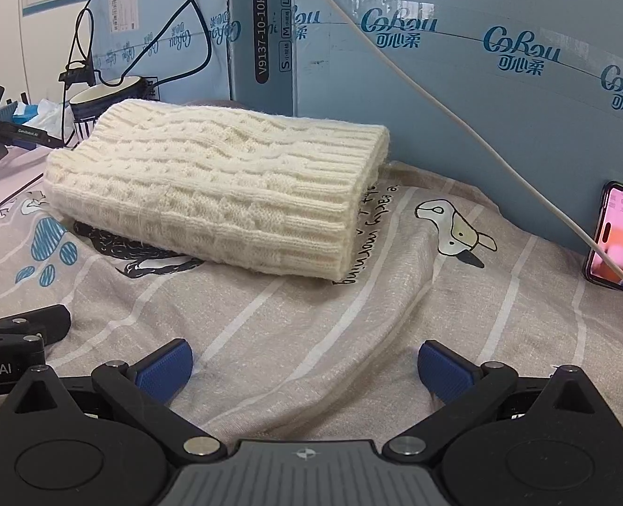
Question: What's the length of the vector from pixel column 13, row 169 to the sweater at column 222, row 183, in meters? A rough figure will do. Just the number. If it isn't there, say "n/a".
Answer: 0.50

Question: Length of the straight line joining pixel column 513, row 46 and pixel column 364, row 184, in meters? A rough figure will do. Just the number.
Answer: 0.15

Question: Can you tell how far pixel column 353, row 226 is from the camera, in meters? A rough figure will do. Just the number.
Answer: 0.16

